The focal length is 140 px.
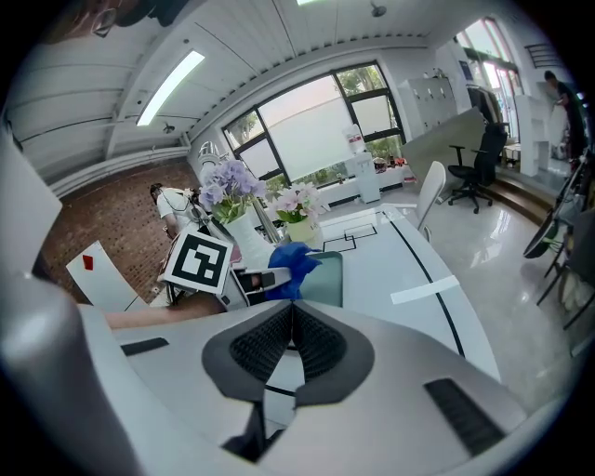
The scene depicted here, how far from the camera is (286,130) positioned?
2461 millimetres

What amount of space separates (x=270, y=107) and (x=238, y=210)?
10.674ft

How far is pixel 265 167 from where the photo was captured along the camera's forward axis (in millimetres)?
2962

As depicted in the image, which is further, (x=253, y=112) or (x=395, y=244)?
(x=253, y=112)

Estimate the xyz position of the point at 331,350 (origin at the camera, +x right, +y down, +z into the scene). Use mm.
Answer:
(19, 63, 63)

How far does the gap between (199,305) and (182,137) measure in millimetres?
4011

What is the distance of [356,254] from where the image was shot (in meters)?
0.355

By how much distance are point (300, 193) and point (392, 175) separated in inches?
101.39

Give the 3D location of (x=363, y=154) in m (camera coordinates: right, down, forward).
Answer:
(1.028, -1.221, 1.877)

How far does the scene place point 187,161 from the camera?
2.749m

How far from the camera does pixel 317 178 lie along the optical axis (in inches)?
111.96

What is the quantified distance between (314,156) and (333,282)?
2883mm

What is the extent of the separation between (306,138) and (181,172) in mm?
2937

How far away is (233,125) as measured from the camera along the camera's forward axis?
99.74 inches

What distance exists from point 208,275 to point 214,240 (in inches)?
1.71

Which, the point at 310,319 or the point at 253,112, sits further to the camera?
the point at 253,112

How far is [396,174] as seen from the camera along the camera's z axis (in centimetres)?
209.4

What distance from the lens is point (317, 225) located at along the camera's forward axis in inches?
20.69

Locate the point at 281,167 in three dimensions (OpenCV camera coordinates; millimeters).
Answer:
(-327, -1440, 2877)

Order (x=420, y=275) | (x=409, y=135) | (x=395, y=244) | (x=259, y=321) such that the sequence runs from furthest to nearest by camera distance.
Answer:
(x=409, y=135), (x=395, y=244), (x=420, y=275), (x=259, y=321)

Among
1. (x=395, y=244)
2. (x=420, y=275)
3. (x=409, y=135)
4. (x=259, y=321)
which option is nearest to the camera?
(x=259, y=321)

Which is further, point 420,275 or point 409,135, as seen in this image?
point 409,135

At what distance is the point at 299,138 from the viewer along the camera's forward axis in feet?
8.180
